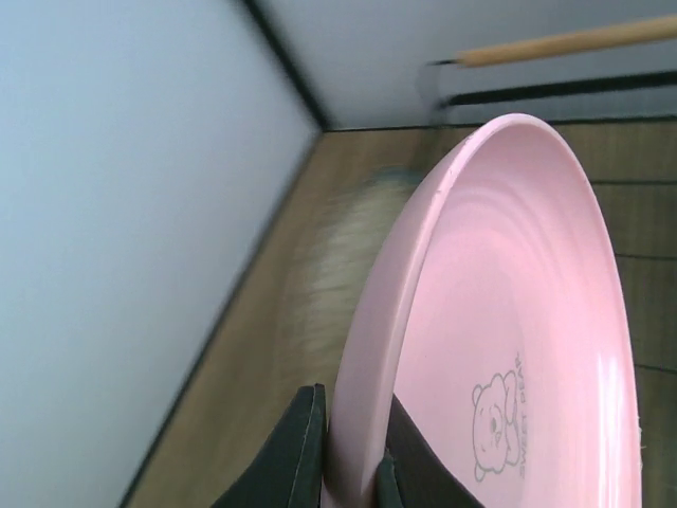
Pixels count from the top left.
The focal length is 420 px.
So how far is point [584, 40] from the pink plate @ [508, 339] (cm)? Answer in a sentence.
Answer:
Measured point to point, point [584, 40] and the pink plate @ [508, 339] are 36.5 cm apart.
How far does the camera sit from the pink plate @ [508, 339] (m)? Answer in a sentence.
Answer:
Relative to the camera, the pink plate @ [508, 339] sits at a depth of 0.158 m.
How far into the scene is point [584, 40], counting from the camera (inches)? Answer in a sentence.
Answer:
Relative to the camera, point [584, 40] sits at a depth of 15.1 in.
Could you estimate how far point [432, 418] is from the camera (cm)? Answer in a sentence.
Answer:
The distance between the lens and point [432, 418] is 12.3 cm.
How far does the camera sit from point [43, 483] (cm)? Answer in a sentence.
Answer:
In camera coordinates, point [43, 483] has a depth of 51.1 cm.
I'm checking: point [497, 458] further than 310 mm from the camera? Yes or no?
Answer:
No
